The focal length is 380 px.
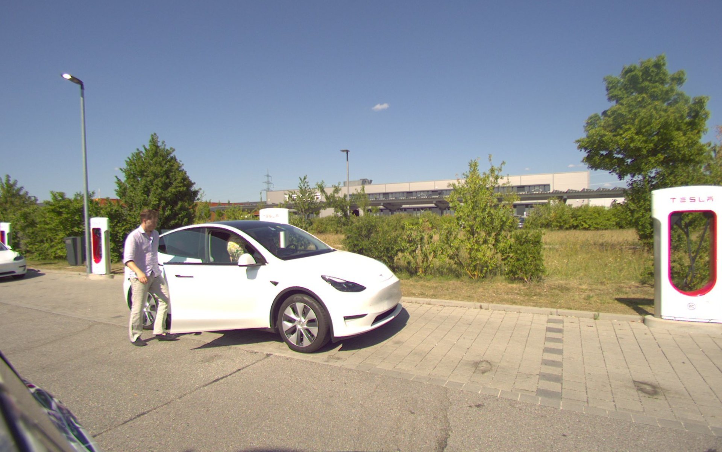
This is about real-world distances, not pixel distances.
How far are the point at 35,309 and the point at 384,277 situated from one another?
24.8ft

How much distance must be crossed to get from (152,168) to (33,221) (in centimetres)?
611

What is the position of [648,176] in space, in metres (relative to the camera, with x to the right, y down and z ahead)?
(7.52, -1.21, 9.64)

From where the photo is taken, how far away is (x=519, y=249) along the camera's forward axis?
7.78 metres

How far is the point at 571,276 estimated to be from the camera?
827 cm

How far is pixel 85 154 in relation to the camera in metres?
12.0

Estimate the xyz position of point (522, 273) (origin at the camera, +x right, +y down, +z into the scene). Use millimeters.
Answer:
(3482, 992, 7839)

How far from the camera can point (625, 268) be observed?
27.9ft

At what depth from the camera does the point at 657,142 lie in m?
9.18

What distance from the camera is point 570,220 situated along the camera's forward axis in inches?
978

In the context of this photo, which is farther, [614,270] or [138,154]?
[138,154]

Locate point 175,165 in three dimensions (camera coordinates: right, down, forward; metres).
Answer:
(-8.98, -2.85, 18.71)

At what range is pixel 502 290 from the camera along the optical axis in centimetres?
754

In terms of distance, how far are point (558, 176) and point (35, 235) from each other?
66514 mm

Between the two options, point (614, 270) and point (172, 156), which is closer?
point (614, 270)

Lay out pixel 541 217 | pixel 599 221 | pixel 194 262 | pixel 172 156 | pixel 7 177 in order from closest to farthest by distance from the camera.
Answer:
pixel 194 262 → pixel 172 156 → pixel 599 221 → pixel 541 217 → pixel 7 177

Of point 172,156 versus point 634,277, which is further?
point 172,156

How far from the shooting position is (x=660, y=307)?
5.99 m

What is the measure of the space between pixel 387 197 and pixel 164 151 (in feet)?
192

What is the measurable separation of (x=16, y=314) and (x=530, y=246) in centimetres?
1025

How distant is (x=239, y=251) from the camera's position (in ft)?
18.0

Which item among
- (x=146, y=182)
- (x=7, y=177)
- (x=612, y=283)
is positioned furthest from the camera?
(x=7, y=177)

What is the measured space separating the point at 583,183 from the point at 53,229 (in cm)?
6728
